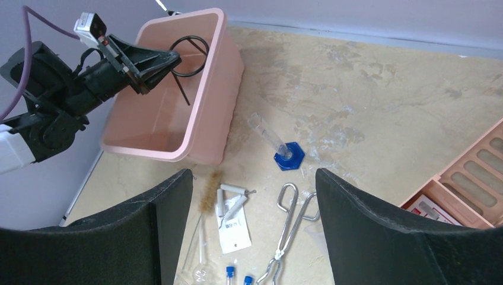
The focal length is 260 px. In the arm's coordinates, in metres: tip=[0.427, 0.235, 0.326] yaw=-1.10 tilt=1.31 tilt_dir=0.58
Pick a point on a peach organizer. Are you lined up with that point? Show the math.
Peach organizer: at (465, 188)
Where the gripper would land, going straight down: (330, 224)
Gap right in the picture: about 0.190 m
Gap up in the picture: about 0.039 m
Picture right, in the arm's axes = (cos(yaw), sin(yaw)) = (cos(-1.10), sin(-1.10)) = (0.454, -0.891)
Picture up, in the arm's axes = (-sin(yaw), cos(yaw)) = (0.891, 0.454)
Move = gap right * picture right + gap up * picture up = 0.190 * (0.454, -0.891) + 0.039 * (0.891, 0.454) = (0.121, -0.152) m
Goal = tip + move = (0.427, 0.235) + (0.121, -0.152) = (0.548, 0.083) m
Length of the move = sqrt(0.121^2 + (-0.152)^2) = 0.194 m
Lined up (within 0.02 m)? 0.194 >= 0.02, so no
